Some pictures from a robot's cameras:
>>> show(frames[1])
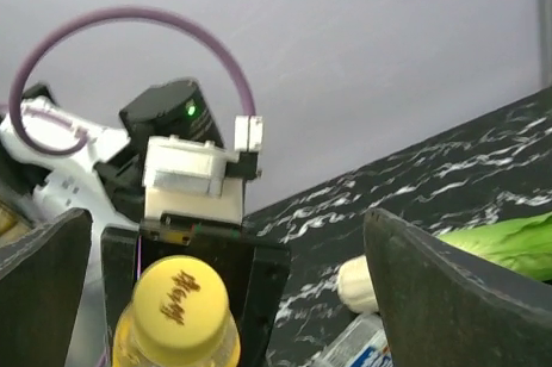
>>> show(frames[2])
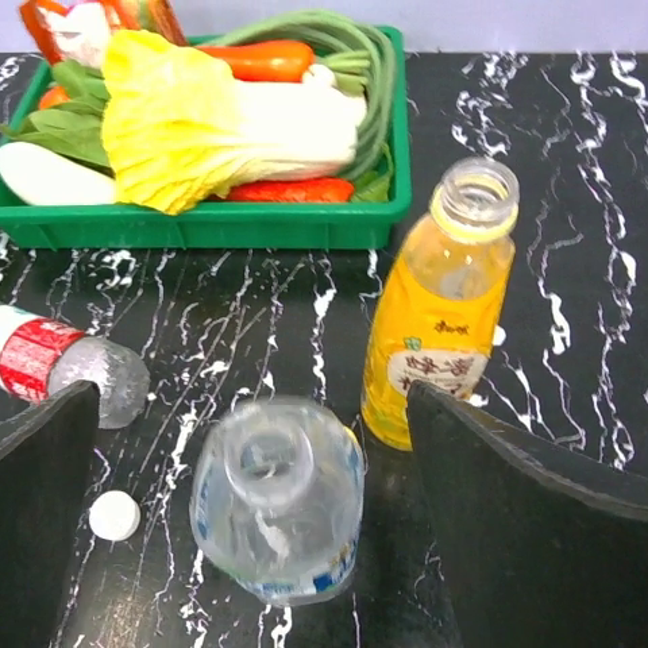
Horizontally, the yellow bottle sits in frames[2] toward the right.
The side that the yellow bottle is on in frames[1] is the left.
